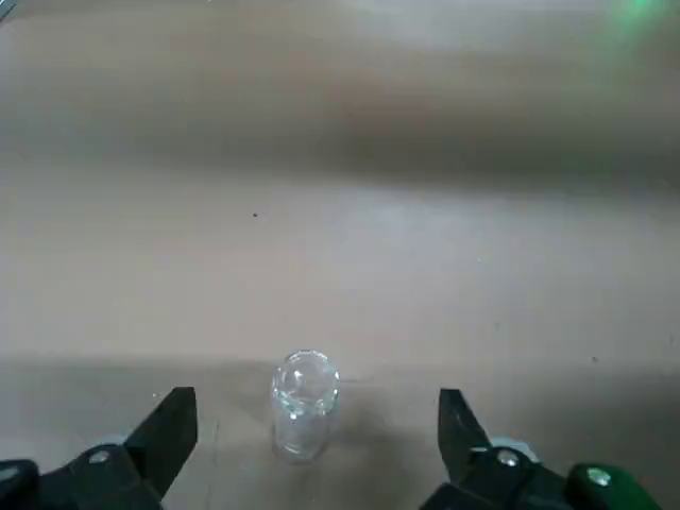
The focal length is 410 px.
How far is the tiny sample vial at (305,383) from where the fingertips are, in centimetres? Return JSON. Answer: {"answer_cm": 1.2}
